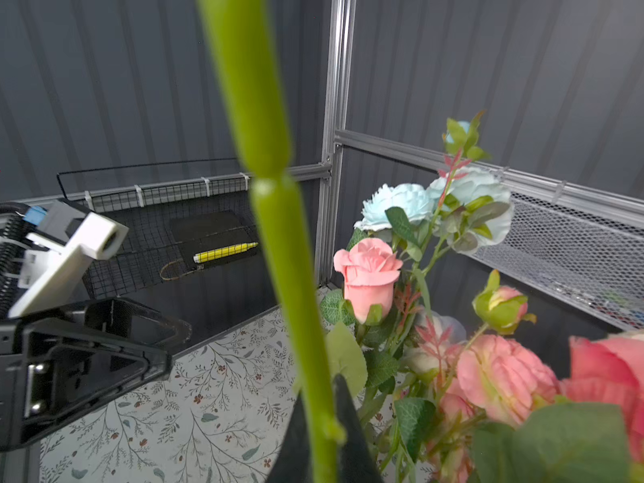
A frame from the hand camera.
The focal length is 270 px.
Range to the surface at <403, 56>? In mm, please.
Around 572 mm
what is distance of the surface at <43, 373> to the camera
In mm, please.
Around 168 mm
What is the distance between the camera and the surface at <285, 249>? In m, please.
Around 0.054 m
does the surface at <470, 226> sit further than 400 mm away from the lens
No
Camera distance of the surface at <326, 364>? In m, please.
Around 0.065 m
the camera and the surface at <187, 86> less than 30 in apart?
Yes
